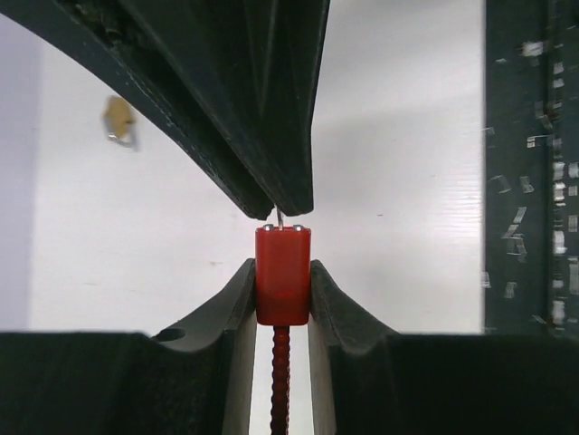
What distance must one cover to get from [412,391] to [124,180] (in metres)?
0.521

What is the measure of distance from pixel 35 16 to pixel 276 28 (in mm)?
60

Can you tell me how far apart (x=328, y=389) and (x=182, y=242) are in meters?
0.378

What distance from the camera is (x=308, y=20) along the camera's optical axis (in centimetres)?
10.7

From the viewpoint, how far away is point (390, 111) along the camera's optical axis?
0.984 ft

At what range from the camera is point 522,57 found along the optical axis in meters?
0.265

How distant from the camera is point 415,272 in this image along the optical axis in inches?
11.17

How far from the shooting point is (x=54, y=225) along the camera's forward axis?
1.915 ft

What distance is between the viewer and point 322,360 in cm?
8.3

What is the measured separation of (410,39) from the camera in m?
0.293

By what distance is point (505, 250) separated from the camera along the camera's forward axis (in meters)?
0.265

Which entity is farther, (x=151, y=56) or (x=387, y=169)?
(x=387, y=169)

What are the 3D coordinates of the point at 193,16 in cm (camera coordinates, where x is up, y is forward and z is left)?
(4.6, 7.7, 2.2)

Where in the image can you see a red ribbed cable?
[280,384]

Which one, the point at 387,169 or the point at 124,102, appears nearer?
the point at 387,169

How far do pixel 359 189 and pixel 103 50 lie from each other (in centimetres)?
24.7

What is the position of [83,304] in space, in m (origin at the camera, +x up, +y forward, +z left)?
(-0.125, 0.529, 0.315)

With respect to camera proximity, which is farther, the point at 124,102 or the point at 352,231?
the point at 124,102
